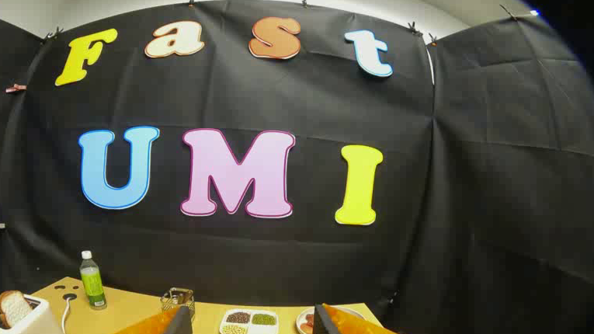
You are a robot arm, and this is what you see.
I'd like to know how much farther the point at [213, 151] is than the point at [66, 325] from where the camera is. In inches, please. around 18.4 inches
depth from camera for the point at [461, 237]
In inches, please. around 29.8 inches
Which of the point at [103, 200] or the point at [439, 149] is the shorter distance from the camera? the point at [103, 200]
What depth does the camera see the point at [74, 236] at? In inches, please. around 26.4 inches
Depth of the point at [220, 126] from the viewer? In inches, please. around 32.2 inches
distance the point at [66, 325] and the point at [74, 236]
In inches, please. around 18.0 inches
